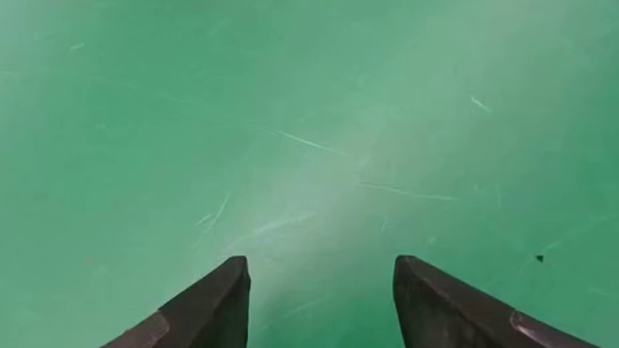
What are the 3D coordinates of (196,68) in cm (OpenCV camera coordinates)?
(-4.3, -4.0, 16.4)

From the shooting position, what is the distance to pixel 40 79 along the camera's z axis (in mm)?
164

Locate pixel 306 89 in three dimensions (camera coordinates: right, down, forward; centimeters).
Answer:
(-0.2, -3.1, 16.1)

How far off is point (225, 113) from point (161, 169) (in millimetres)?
31

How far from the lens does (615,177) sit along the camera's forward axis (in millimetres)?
151

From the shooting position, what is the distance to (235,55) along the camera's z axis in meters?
0.166

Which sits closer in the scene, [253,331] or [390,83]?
[253,331]

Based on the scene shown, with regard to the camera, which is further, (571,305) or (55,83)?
(55,83)

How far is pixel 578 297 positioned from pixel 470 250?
0.115 feet

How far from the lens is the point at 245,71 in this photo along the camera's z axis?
164 millimetres

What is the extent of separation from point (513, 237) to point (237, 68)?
0.371 ft

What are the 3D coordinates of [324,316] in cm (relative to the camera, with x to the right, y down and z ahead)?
(0.5, 4.6, 13.7)

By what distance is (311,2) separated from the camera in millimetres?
173

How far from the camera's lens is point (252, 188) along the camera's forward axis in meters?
0.150

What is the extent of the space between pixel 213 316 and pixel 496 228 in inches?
4.24

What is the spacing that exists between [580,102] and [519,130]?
2.4 cm

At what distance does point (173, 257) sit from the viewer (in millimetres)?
143

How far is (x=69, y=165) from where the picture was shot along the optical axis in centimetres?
15.3

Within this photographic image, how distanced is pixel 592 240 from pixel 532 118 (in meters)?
0.045

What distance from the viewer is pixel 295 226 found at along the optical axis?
146mm

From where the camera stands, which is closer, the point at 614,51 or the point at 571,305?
the point at 571,305
